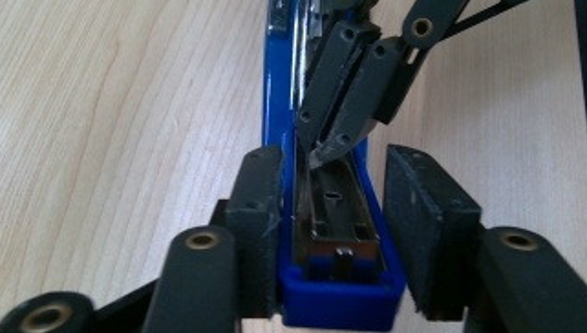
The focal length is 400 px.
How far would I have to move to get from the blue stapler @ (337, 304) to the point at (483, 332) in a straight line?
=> 0.025 m
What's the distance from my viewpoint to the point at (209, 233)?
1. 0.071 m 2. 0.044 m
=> 1
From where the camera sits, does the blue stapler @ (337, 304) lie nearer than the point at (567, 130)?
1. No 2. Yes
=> 2
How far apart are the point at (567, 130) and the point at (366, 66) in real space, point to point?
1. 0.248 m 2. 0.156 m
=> 2
